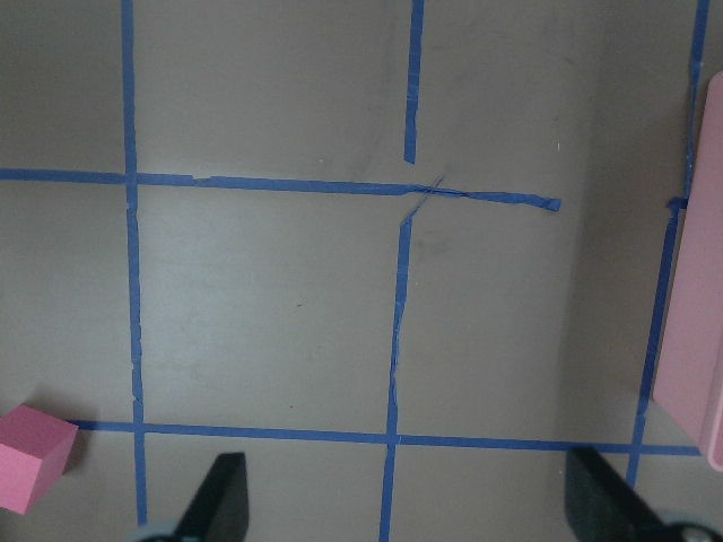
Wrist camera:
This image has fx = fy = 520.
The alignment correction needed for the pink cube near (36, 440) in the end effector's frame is 308 mm to the left and 125 mm down.
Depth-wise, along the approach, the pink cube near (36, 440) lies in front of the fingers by 293 mm.
